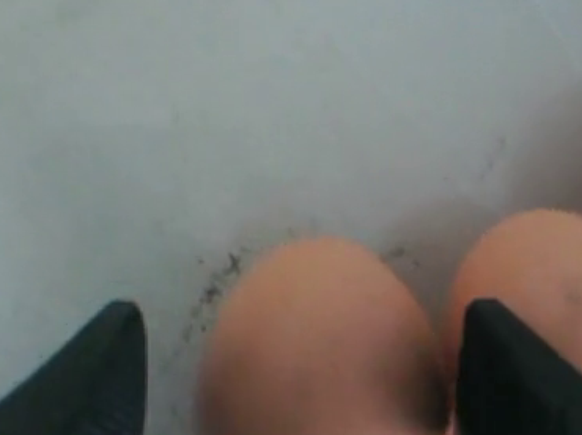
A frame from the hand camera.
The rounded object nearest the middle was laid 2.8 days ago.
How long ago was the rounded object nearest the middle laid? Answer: 2.8 days ago
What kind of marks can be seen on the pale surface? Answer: Small dark specks
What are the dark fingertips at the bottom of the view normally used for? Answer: They are used for gripping and picking up objects.
the point at (139, 259) further than 7.1 centimetres from cam Answer: yes
Give the depth of the point @ (211, 41) relative to the camera. Answer: Maybe 16.0 centimetres.
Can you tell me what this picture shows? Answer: A blurry close-up shows two rounded, orange-brown objects that look like eggs on a pale, speckled surface, with dark gripper fingertips at the lower edge.
